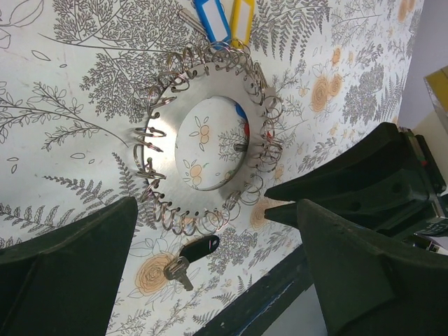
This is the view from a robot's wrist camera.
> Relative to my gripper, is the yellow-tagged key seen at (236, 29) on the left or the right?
Right.
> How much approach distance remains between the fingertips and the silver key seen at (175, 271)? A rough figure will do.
1 centimeter.
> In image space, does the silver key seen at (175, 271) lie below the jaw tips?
Yes.
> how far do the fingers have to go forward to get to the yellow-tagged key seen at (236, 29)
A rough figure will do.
16 centimeters.
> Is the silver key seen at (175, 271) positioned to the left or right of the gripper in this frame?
Left.
